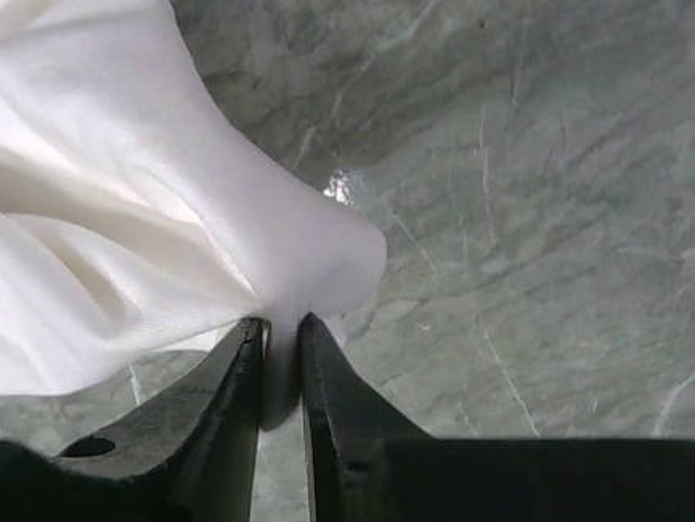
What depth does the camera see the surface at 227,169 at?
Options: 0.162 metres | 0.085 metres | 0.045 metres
0.162 metres

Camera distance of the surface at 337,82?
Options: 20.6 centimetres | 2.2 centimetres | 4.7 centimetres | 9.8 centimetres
20.6 centimetres

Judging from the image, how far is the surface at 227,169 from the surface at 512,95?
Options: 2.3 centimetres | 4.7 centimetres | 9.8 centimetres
9.8 centimetres

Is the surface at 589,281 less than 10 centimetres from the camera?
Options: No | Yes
No

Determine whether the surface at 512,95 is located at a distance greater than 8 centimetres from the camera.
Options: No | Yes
Yes

